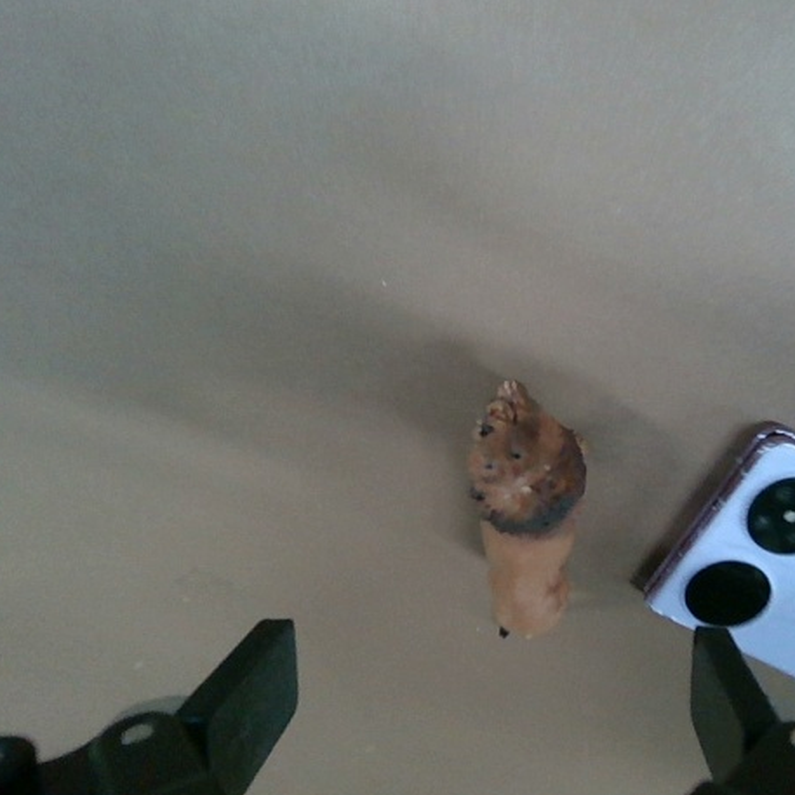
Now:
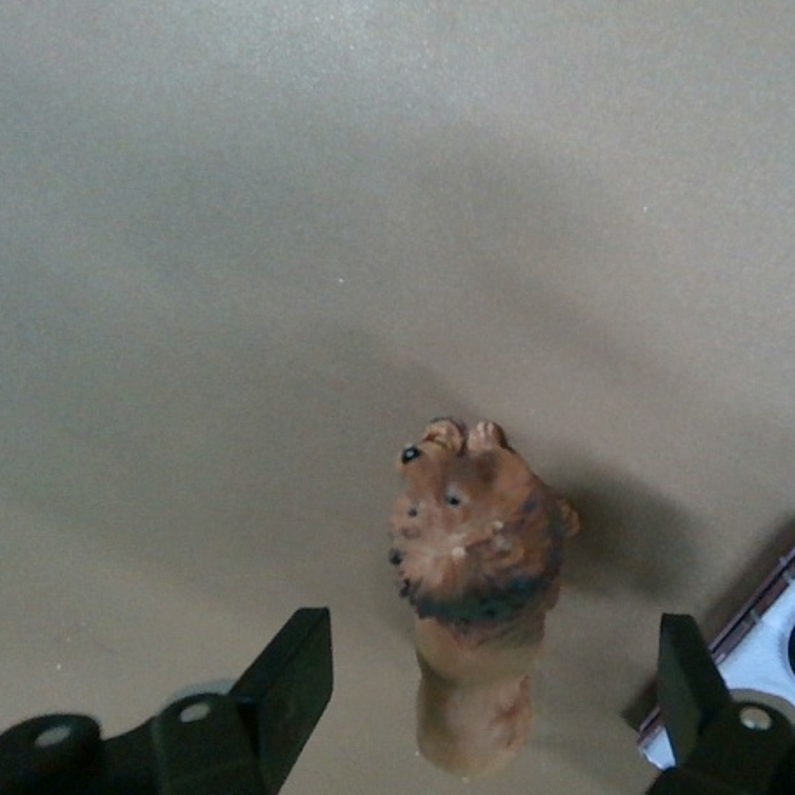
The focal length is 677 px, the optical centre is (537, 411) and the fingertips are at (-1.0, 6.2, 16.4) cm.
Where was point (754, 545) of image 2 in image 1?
[717, 448]
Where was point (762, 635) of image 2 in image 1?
[728, 514]
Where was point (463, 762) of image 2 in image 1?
[527, 624]
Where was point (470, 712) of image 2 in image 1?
[530, 590]
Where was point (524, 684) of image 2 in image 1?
[562, 568]
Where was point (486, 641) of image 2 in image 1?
[540, 542]
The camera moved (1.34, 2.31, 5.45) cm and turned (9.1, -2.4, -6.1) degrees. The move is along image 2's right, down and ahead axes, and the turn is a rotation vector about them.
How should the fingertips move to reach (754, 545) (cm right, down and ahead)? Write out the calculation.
Same point in image 1: (717, 448)
Lens distortion: small
Corrected for the turn = (717, 448) rotated by (-9.1, 2.4, 6.1) degrees = (741, 580)
Disparity in y = 580 - 545 = 35 px
Pixels from centre = 580 - 411 = 169 px
Depth = (focal length * move down - pixels from centre * move ahead) / disparity = (677 * 2.31 - 169 * 5.45) / 35 = (1563.87 - 921.05) / 35 = 642.82 / 35 = 18.4 cm
Right of the camera = (x - centre x) * depth / focal length = (754 - 537) * 18.4 / 677 = 5.9 cm
Down from the camera = (y - centre y) * depth / focal length = (545 - 411) * 18.4 / 677 = 3.6 cm
Offset = (right, down, depth) - fingertips = (5.9, 3.6, 18.4) - (-1.0, 6.2, 16.4) = (6.9, -2.6, 2.0) cm
Would closing now pinch that exact spot? no
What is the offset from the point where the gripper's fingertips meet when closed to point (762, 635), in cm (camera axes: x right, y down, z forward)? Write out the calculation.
Same point in image 1: (728, 514)
Lens distortion: small, but the parallax is too slight for a reliable depth
Estimated depth: about 16.5 cm
Right of the camera = (x - centre x) * depth / focal length = (762 - 537) * 16.5 / 677 = 5.5 cm
Down from the camera = (y - centre y) * depth / focal length = (635 - 411) * 16.5 / 677 = 5.5 cm
Offset = (right, down, depth) - fingertips = (5.5, 5.5, 16.5) - (-1.0, 6.2, 16.4) = (6.5, -0.7, 0.1) cm
Would closing now pinch that exact spot? no
